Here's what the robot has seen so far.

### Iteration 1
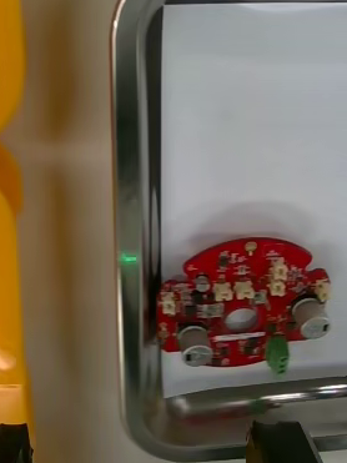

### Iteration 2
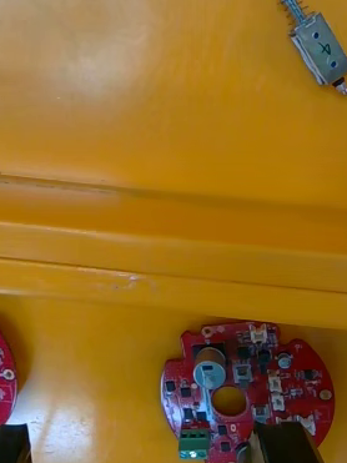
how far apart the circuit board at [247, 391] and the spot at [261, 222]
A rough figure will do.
4 in
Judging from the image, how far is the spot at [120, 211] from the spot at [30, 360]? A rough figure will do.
4 in
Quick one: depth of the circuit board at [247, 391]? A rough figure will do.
11 in
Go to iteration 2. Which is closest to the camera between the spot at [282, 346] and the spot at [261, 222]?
the spot at [261, 222]
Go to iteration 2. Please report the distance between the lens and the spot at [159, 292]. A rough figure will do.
8 in
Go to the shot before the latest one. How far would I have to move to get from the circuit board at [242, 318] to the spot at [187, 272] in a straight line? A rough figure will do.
2 in
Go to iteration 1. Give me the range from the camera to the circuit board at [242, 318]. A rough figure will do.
11 in
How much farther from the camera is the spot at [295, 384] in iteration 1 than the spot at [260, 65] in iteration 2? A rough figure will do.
3 in
